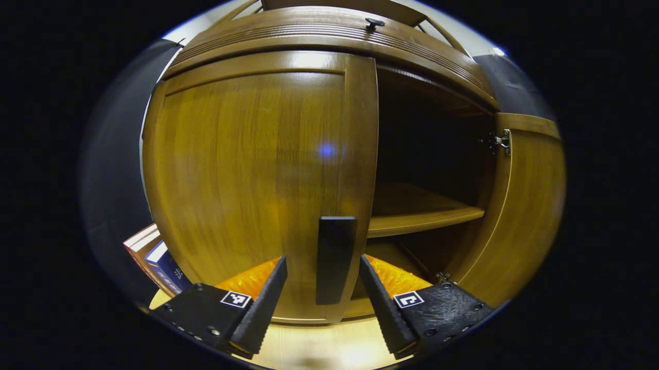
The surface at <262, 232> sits 155 mm from the camera.
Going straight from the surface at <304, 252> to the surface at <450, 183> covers 345 mm.
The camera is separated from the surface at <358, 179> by 147 mm.
